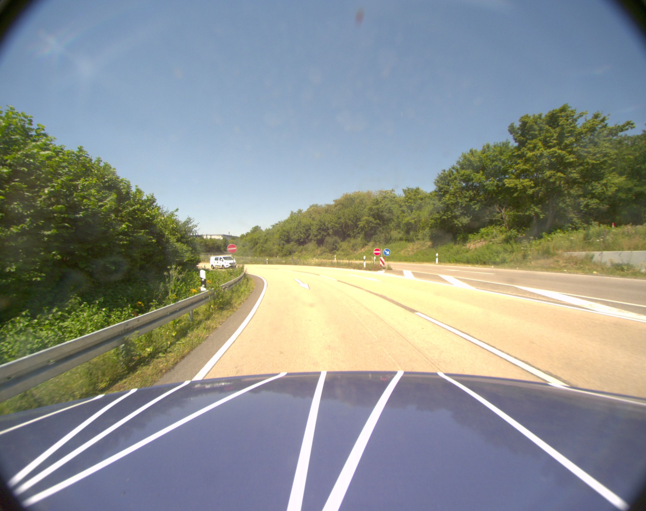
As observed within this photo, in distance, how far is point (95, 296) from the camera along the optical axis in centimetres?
630

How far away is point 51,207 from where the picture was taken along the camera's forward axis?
512 centimetres

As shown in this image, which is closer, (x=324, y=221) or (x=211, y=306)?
(x=211, y=306)

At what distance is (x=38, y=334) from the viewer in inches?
175

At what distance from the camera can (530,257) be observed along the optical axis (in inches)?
679

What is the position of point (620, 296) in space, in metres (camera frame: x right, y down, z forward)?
(8.93, 1.16, 6.85)

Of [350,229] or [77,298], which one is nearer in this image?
[77,298]

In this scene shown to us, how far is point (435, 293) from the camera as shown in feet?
28.4

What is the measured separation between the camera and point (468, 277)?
41.1 ft

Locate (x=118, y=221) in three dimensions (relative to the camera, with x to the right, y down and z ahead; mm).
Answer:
(-6727, -1194, 7400)

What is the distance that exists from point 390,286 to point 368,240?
125ft

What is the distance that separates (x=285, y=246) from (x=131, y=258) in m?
64.0

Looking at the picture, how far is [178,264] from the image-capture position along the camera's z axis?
45.5 feet

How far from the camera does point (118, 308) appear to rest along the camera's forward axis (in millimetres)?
6803

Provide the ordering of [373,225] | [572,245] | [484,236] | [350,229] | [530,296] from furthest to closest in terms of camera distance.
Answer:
[350,229] → [373,225] → [484,236] → [572,245] → [530,296]

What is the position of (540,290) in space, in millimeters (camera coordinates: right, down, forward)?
(7846, 1171, 8236)

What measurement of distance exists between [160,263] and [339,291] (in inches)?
343

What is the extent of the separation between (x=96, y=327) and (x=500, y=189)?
38699 mm

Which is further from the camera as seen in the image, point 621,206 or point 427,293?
point 621,206

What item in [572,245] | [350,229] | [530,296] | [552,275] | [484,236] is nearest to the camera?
[530,296]

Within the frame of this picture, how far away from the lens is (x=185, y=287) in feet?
35.2

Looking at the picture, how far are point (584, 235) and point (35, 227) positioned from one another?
2517cm

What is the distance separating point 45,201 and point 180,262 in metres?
9.51
